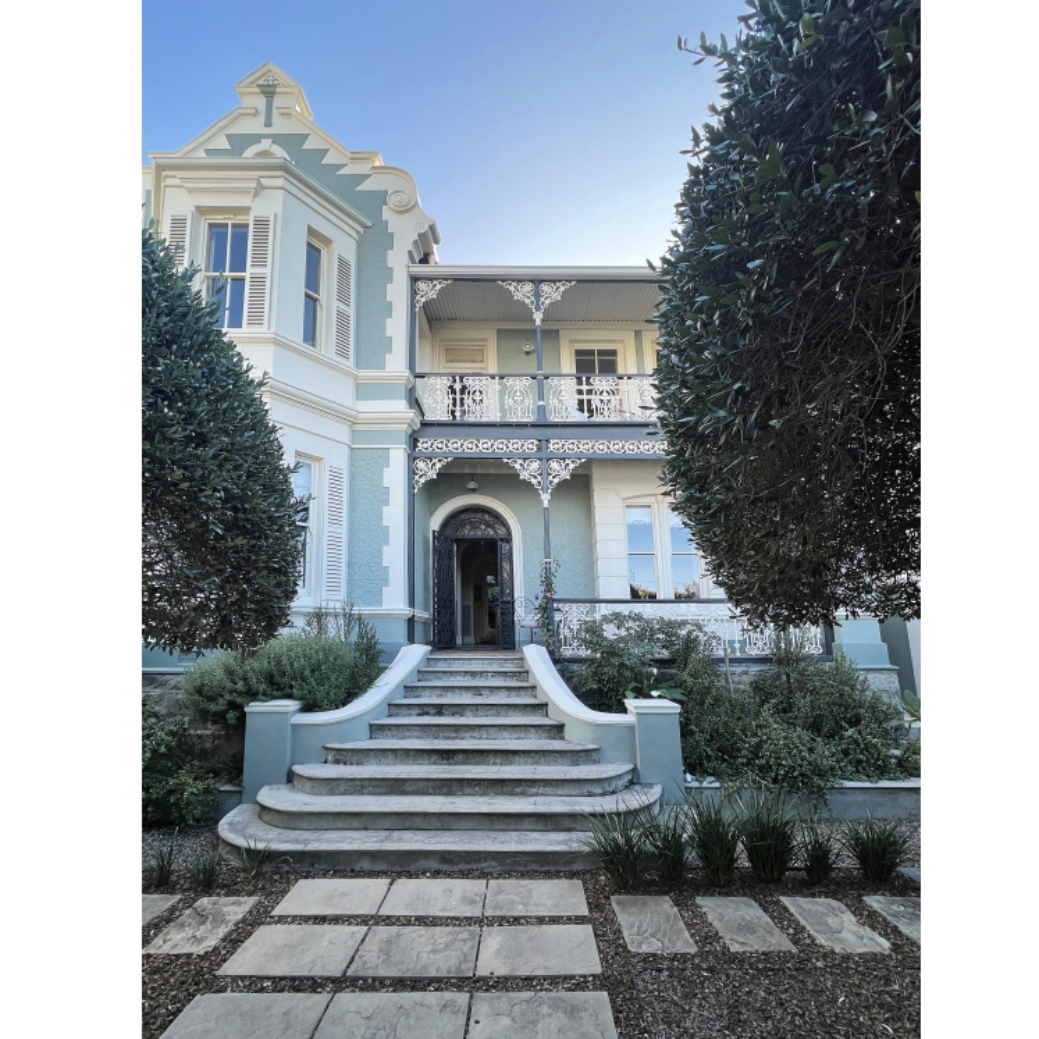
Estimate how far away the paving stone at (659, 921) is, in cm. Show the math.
Endpoints: (612, 897), (695, 951)
Real size ≈ 45.0 cm
Size in pixels = sqrt((695 - 612)^2 + (951 - 897)^2) = 99 px
Focal length ≈ 660 px
Depth = focal length * real size / size in pixels = 660 * 45.0 / 99 = 300.0 cm
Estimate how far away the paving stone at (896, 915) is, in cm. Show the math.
Endpoints: (863, 897), (919, 942)
Real size ≈ 33.8 cm
Size in pixels = sqrt((919 - 863)^2 + (942 - 897)^2) = 72 px
Depth = focal length * real size / size in pixels = 660 * 33.8 / 72 = 309.8 cm
